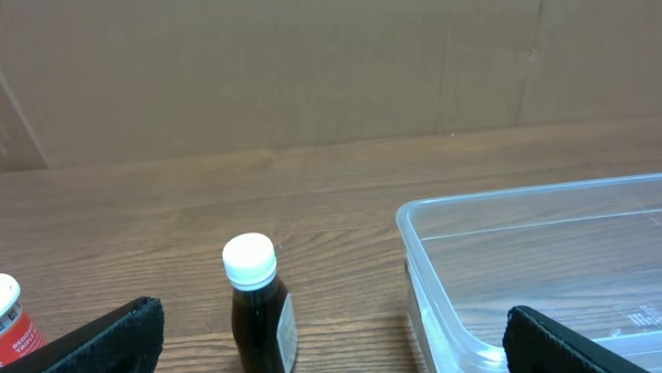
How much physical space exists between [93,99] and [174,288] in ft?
1.229

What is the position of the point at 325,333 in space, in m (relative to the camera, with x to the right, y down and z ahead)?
(-0.004, 0.118, 0.285)

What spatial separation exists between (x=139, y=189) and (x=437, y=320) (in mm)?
473

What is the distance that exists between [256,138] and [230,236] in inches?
9.30

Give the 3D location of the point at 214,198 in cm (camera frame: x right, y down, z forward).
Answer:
(-15.5, 1.6, 48.2)

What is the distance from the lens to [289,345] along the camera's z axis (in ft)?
0.798

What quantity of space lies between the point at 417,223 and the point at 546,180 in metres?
0.304

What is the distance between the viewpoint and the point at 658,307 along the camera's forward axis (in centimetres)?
28.5

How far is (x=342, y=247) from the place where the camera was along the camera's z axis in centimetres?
37.8

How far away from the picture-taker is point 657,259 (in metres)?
0.332

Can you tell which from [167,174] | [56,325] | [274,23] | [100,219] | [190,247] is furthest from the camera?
[167,174]

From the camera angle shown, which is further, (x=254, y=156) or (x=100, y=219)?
(x=254, y=156)

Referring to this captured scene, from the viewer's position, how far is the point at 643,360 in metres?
0.163

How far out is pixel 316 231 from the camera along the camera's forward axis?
40.4 centimetres

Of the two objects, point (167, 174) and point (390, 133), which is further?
point (390, 133)

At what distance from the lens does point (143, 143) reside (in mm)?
588

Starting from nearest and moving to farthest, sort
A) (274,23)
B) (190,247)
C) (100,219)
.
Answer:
(190,247)
(100,219)
(274,23)

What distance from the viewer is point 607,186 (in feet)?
0.864

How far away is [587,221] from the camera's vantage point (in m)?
0.275

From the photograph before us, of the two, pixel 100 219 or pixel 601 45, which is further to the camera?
pixel 601 45

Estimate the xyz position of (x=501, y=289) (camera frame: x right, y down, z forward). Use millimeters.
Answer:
(151, 91, 314)

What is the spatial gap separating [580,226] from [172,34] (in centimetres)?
54.1

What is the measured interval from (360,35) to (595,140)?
15.99 inches
